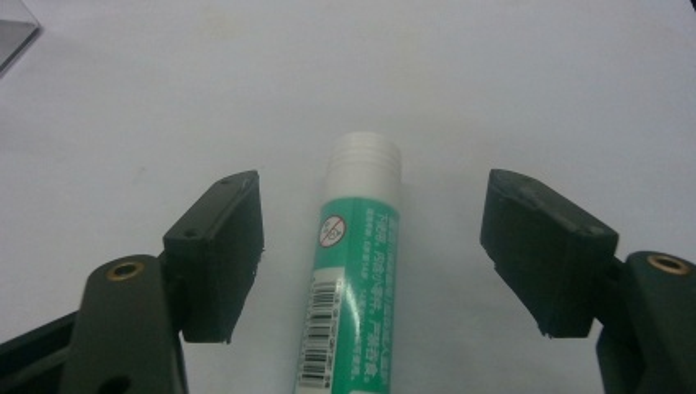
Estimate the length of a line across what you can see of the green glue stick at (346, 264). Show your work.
Physical span ≈ 2.3 cm
Endpoints: (314, 262), (394, 267)
Apparent span = √((394 − 314)² + (267 − 262)²) = 80 px
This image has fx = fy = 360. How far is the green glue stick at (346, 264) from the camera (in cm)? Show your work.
Depth = focal length × physical span ÷ apparent span = 360 × 2.3 ÷ 80 = 10.3 cm
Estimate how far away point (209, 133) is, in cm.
15.5
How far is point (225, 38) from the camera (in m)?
0.19
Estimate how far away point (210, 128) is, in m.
0.16
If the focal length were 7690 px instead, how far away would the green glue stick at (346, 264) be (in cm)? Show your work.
Depth = focal length × physical span ÷ apparent span = 7690 × 2.3 ÷ 80 = 221.1 cm
